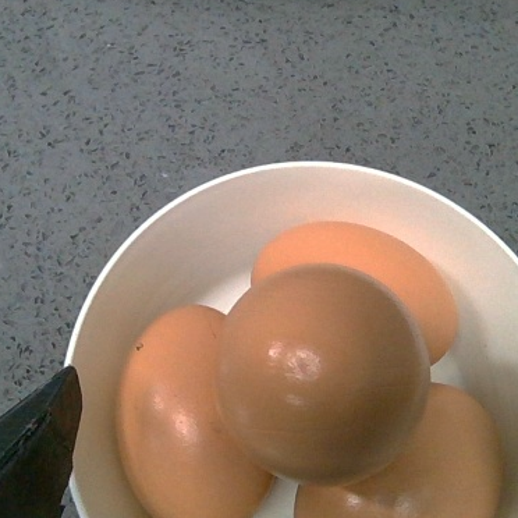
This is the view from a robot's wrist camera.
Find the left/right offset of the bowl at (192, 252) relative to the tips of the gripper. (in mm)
Left: 25 millimetres
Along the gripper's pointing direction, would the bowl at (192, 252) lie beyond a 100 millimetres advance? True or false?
False
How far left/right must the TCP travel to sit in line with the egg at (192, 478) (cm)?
Left: 2.2 centimetres
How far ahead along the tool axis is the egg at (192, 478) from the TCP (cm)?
0.7 centimetres
